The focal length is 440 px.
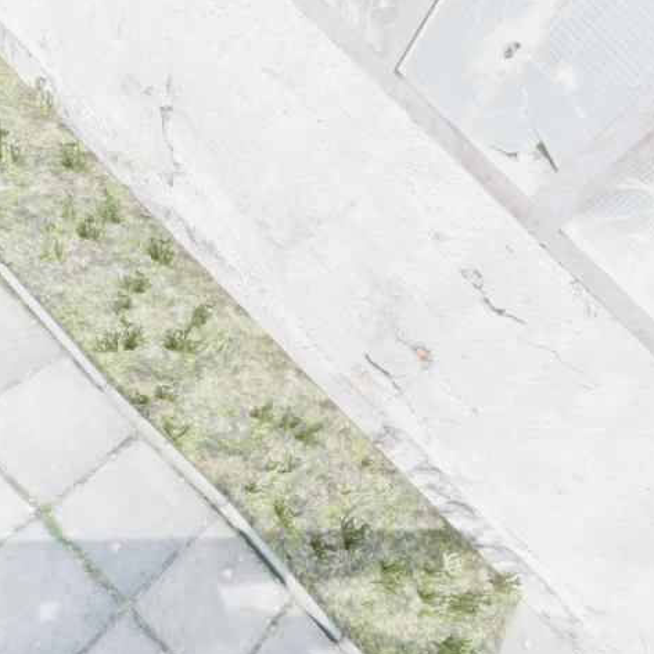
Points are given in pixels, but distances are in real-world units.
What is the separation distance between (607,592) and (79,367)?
17.2 feet

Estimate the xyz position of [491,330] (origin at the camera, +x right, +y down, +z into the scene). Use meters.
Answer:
(1.20, 0.05, 3.47)

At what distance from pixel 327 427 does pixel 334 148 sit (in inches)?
108

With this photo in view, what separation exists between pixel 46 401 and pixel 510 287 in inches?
148

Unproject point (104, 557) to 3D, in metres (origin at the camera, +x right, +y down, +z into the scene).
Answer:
(-1.76, 1.82, 3.16)

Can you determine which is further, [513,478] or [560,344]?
[513,478]

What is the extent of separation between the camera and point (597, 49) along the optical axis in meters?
7.78

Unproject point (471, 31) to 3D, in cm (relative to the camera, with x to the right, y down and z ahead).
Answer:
(242, -502, 853)

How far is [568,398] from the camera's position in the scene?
11.1 feet

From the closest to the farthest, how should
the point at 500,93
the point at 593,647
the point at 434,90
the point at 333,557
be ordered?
the point at 333,557, the point at 593,647, the point at 434,90, the point at 500,93

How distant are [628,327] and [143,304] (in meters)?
4.07

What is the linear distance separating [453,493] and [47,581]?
12.4 ft

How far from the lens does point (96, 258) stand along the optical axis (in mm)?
4501

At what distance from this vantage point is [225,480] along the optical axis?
393 centimetres

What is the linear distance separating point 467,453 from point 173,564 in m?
2.81

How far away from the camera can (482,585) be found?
4.65m

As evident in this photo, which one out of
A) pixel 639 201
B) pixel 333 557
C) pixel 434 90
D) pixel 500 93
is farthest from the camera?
pixel 639 201

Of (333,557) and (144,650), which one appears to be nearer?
(144,650)

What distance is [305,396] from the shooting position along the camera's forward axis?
4.83m

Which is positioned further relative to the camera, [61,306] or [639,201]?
[639,201]

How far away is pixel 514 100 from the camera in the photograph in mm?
8628

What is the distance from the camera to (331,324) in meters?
4.39

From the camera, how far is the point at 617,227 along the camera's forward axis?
1090 cm
